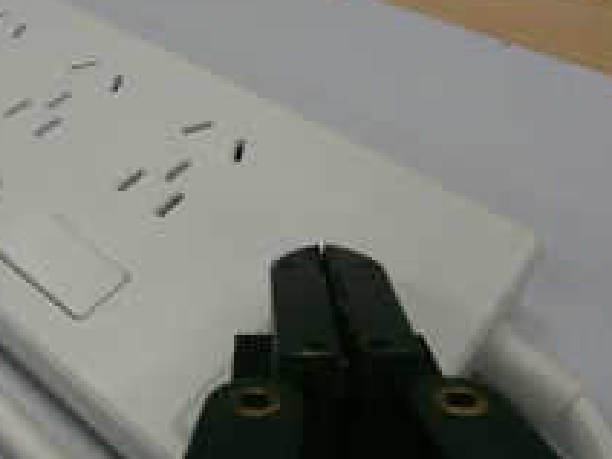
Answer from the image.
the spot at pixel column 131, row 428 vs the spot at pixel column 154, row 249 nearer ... The spot at pixel column 131, row 428
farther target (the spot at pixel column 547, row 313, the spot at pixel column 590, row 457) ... The spot at pixel column 547, row 313
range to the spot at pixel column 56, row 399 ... 13.4 centimetres
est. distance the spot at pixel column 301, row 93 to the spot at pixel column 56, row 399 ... 12.3 centimetres
